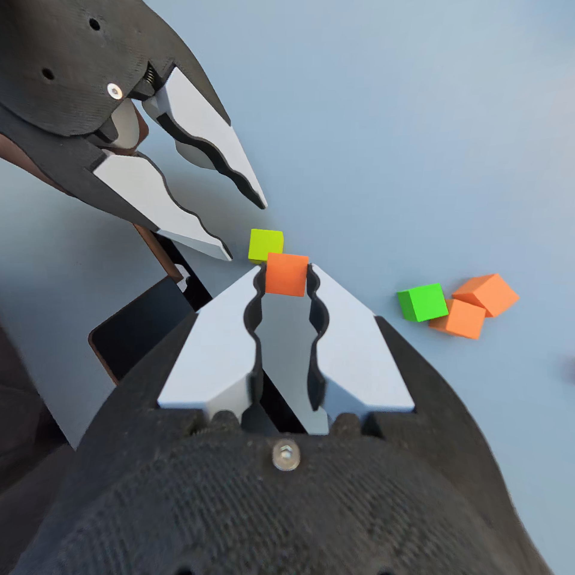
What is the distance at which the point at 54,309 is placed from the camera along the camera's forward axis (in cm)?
22.5

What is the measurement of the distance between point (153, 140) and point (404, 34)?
26.3 centimetres

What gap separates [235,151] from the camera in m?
0.167

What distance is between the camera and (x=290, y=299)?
21.9 cm

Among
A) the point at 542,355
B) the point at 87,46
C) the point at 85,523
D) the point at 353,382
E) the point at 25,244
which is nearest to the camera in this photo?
the point at 85,523

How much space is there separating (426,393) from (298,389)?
0.162 metres

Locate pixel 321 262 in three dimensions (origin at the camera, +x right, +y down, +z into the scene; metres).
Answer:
(0.031, -0.023, 0.221)

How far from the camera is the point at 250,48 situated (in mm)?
237

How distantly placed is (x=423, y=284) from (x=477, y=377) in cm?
9.1

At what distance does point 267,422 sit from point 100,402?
0.500ft

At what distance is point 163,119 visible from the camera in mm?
139

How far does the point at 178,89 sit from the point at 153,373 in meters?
0.151

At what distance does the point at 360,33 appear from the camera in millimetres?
235

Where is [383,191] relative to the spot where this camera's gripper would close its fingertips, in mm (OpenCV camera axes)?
(89, -74, 71)

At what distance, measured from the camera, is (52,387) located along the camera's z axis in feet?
0.721

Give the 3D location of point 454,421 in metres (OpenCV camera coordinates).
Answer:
(0.041, 0.033, 0.060)

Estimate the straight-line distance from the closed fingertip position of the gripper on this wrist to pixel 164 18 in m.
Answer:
0.298

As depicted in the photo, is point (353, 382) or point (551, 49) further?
point (551, 49)

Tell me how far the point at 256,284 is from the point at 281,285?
0.035 metres

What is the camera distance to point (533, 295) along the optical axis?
212 millimetres

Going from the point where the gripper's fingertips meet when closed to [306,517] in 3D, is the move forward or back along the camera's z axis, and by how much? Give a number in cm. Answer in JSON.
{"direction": "back", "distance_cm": 11.1}

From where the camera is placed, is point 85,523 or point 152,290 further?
point 152,290

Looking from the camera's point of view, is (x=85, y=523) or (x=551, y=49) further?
(x=551, y=49)

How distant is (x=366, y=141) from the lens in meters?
0.228

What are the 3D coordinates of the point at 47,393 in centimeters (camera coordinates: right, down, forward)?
(-21.9, 9.7, 22.0)

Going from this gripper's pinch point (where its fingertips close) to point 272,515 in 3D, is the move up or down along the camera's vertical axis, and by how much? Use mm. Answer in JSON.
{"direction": "down", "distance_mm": 54}

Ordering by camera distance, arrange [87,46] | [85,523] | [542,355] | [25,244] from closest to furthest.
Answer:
[85,523] < [87,46] < [542,355] < [25,244]
